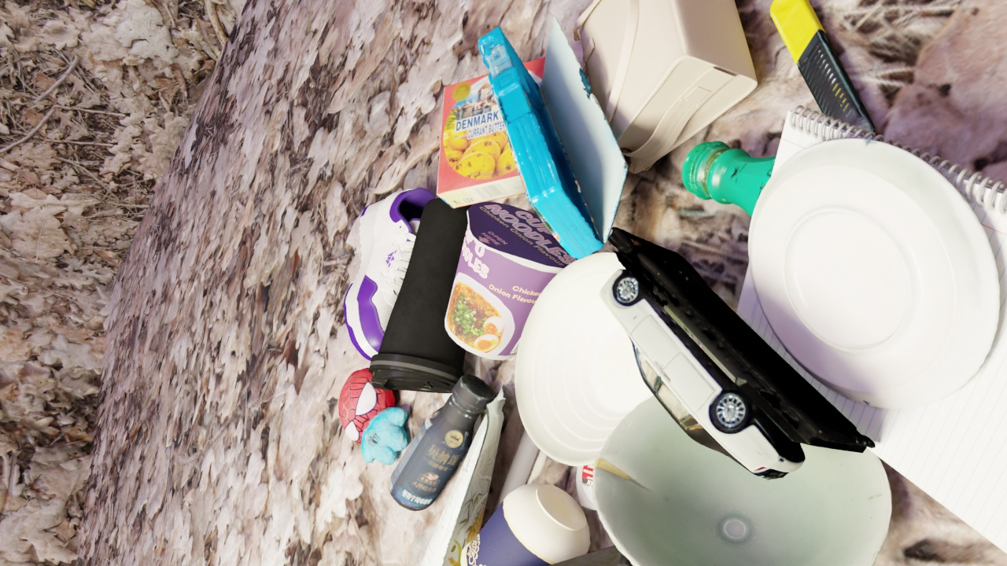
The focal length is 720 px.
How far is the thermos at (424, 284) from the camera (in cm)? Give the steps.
Edges: (431, 199), (417, 391)
Physical size across the view ≈ 21.8 cm
Apparent size = sqrt((431 - 417)^2 + (391 - 199)^2) = 193 px
Distance from the camera = focal length * physical size / apparent size = 720 * 21.8 / 193 = 81.3 cm
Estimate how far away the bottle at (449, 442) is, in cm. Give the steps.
Edges: (484, 381), (400, 505)
Physical size across the view ≈ 15.8 cm
Apparent size = sqrt((484 - 400)^2 + (505 - 381)^2) = 150 px
Distance from the camera = focal length * physical size / apparent size = 720 * 15.8 / 150 = 75.8 cm
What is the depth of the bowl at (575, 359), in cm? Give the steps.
Edges: (556, 275), (596, 457)
Physical size across the view ≈ 15.6 cm
Apparent size = sqrt((596 - 556)^2 + (457 - 275)^2) = 186 px
Distance from the camera = focal length * physical size / apparent size = 720 * 15.6 / 186 = 60.4 cm
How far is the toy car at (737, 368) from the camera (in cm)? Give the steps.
Edges: (614, 228), (845, 450)
Physical size across the view ≈ 20.6 cm
Apparent size = sqrt((845 - 614)^2 + (450 - 228)^2) = 320 px
Distance from the camera = focal length * physical size / apparent size = 720 * 20.6 / 320 = 46.4 cm
